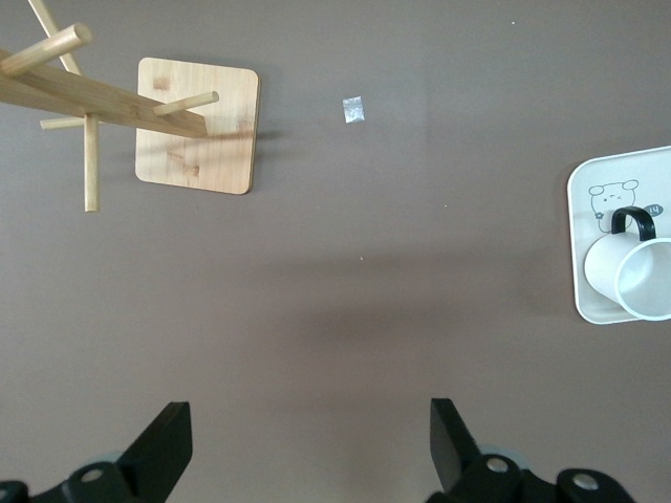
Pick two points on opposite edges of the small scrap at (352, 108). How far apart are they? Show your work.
True size ~ 3.2 cm
Opposite edges: (351, 97), (355, 122)
Size in the image = sqrt((355 - 351)**2 + (122 - 97)**2) = 25 px
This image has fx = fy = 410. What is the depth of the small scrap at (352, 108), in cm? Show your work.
Depth = focal length * true size / size in the image = 410 * 3.2 / 25 = 52.5 cm
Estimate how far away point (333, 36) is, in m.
0.506
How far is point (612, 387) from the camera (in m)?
0.560
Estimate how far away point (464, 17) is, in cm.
48.9
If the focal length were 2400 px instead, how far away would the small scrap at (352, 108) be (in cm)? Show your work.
Depth = focal length * true size / size in the image = 2400 * 3.2 / 25 = 307.2 cm
